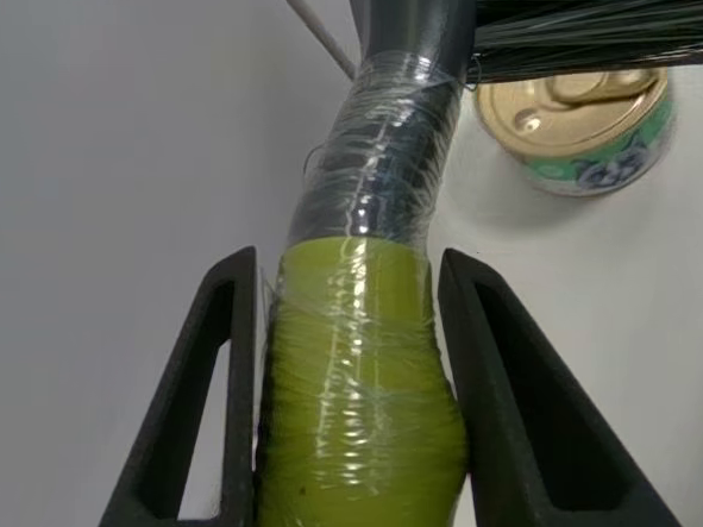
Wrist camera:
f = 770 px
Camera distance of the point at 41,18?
Looks like 214mm.
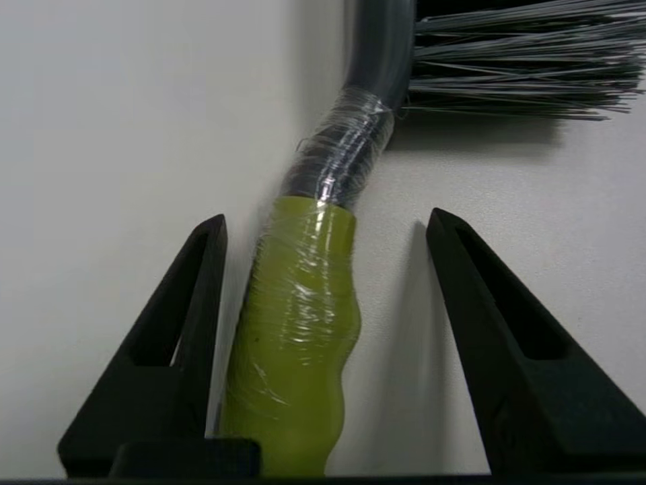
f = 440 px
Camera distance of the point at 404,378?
Looks like 123mm.
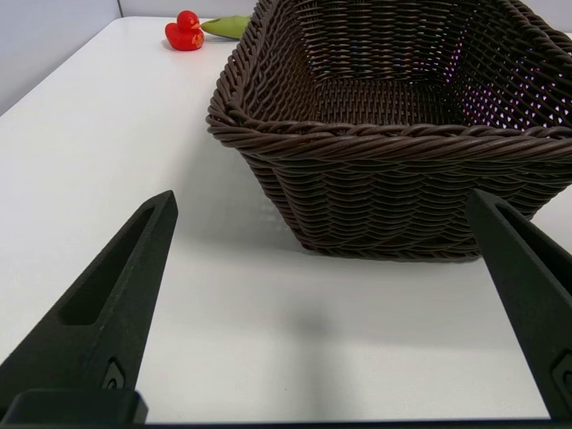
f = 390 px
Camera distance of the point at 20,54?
Looks like 422mm.
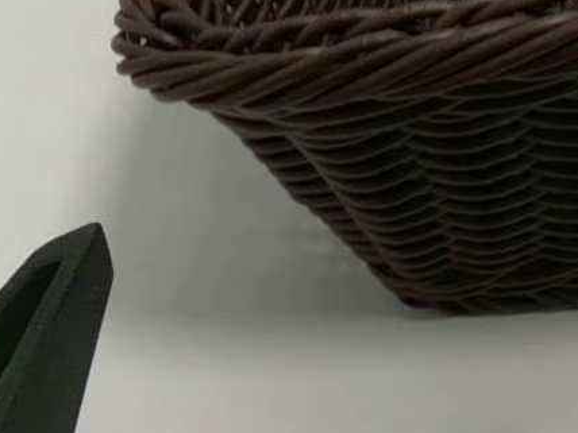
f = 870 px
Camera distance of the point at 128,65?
Looks like 164mm.
